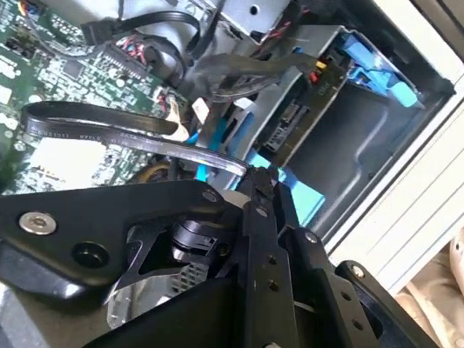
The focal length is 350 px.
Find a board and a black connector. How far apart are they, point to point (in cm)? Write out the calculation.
Board: at (16, 74), depth ~ 25.4 cm
Black connector: at (98, 32), depth ~ 23.1 cm
Difference in the image plane ~ 7.4 cm
Depth difference = 25.4 - 23.1 = 2.3 cm
Total distance = sqrt(difference in the image plane**2 + depth difference**2) = sqrt(7.4**2 + 2.3**2) = 7.7 cm
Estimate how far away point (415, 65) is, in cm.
16.7
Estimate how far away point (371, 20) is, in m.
0.160
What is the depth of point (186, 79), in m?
0.289
